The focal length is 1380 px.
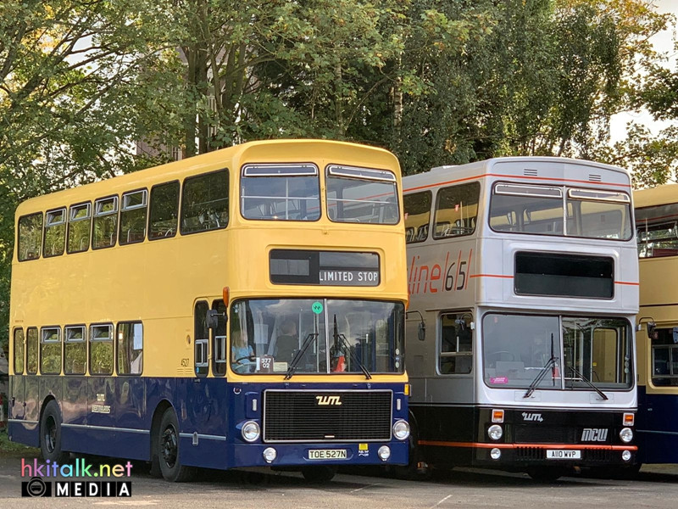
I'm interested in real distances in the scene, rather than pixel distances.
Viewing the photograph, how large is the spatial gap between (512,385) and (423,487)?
5.96 ft

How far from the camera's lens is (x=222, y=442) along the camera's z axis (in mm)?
16859

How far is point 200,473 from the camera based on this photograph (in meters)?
18.8

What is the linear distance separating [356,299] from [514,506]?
3.61 metres

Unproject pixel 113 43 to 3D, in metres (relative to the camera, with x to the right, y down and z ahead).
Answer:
(-4.27, -3.99, 26.19)

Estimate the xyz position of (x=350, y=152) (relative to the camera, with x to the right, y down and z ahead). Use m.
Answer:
(0.15, -1.31, 17.78)

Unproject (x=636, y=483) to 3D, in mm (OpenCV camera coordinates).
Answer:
(4344, 3343, 20141)

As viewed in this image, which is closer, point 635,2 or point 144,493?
point 144,493

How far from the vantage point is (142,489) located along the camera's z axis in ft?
55.8

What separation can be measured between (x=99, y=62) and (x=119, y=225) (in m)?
7.84

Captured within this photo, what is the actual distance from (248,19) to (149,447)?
409 inches

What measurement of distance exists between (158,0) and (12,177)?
14.1ft

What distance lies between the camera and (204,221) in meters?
17.7

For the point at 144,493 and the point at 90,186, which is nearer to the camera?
the point at 144,493

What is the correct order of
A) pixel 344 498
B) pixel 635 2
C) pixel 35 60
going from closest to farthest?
pixel 344 498, pixel 35 60, pixel 635 2

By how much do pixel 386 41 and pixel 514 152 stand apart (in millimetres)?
10765

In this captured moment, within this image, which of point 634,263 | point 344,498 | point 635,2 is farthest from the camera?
point 635,2

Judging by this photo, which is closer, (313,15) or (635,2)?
(313,15)

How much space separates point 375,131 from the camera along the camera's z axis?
31375mm

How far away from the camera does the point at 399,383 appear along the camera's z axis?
17.5 m

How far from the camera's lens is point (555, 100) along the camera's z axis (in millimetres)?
34750

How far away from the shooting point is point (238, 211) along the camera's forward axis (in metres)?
17.0

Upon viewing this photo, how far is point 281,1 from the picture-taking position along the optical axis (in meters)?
26.3
